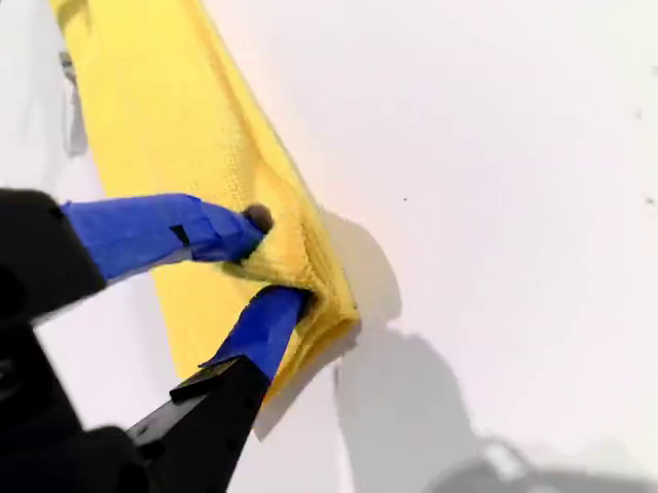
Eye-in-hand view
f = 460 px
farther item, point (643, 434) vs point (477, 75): Point (477, 75)
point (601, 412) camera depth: 11.6 centimeters
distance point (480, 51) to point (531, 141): 3.1 centimeters
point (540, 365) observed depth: 12.7 centimeters
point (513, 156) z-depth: 13.1 centimeters
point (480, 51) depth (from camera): 13.6 centimeters
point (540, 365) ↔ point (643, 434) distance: 2.7 centimeters
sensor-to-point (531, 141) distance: 12.7 centimeters
